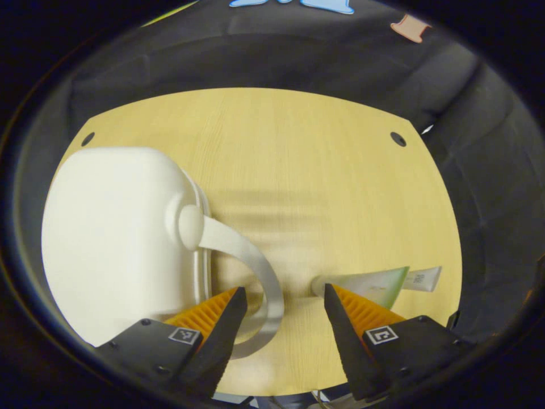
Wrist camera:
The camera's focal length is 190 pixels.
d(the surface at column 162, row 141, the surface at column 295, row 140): 0.286 m.
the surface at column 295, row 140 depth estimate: 0.363 m.
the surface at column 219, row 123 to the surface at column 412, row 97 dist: 0.798 m.
